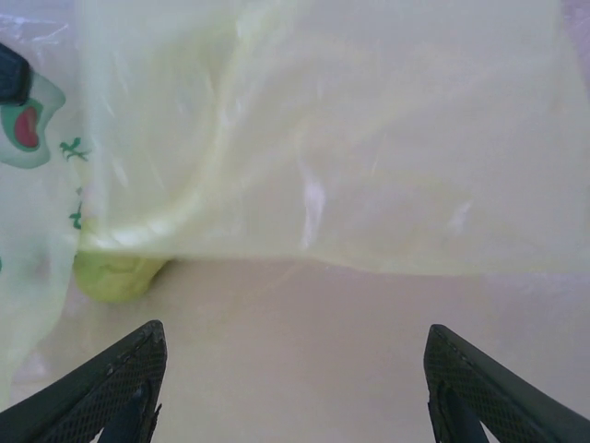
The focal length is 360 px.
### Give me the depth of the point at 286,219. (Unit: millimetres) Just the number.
273

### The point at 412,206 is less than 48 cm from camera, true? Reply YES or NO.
YES

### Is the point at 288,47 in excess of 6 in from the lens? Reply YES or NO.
YES

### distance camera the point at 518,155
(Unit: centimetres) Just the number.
25.1

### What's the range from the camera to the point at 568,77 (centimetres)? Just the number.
26.3

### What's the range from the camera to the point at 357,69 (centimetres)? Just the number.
29.0

